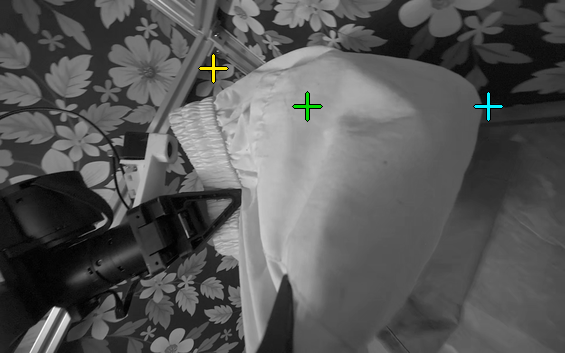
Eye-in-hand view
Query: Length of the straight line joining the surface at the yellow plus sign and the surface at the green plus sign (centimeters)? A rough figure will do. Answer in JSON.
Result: {"value_cm": 41}
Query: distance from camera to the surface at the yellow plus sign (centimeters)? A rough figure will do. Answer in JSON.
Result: {"value_cm": 44}
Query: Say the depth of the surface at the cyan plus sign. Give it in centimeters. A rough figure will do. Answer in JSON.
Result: {"value_cm": 30}
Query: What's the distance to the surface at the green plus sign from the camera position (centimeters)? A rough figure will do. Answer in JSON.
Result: {"value_cm": 13}
